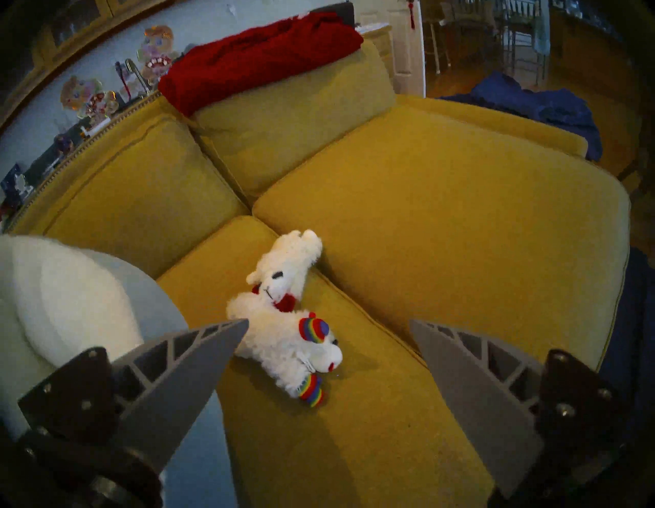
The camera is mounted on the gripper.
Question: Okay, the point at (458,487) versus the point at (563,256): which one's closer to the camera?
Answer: point at (458,487)

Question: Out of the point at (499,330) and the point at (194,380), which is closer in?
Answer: point at (194,380)

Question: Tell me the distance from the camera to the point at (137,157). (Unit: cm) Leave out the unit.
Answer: 45.8

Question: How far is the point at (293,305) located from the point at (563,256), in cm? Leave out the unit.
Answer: 40.0

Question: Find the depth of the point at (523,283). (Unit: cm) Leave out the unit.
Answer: 30.3

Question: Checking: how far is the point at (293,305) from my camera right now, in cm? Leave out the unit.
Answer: 35.4

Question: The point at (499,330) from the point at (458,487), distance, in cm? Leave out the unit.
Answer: 18.2

